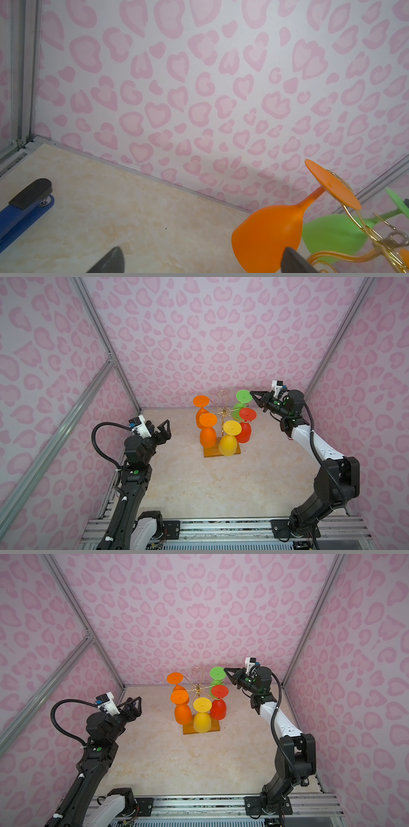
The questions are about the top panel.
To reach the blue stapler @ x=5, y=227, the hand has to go left.
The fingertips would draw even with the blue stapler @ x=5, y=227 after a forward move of 0.135 meters.
